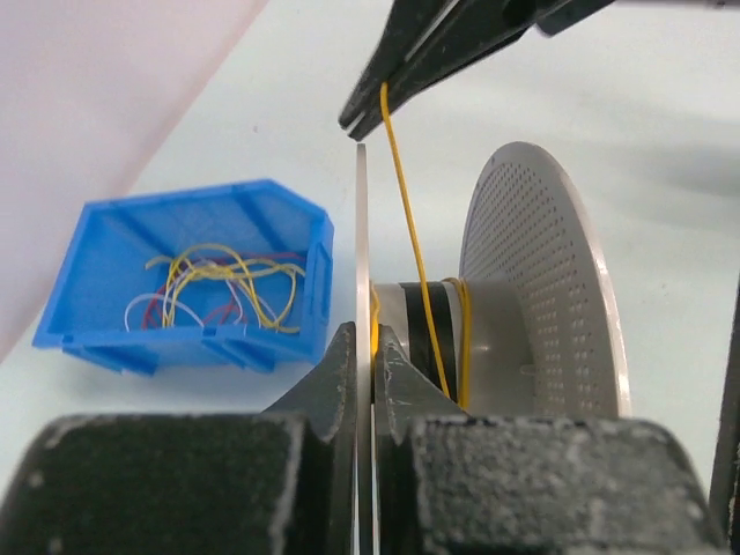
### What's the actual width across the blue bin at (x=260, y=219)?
16.8cm

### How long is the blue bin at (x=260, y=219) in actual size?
25.4cm

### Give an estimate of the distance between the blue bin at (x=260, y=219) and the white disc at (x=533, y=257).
33.9cm

